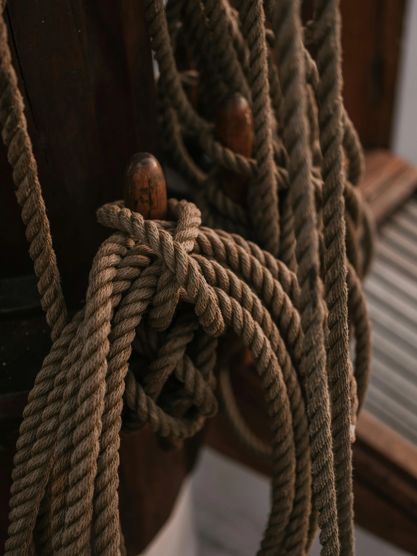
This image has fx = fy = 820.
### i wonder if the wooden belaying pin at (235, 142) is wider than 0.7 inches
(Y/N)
Y

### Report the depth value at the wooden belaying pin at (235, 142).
38.4 inches

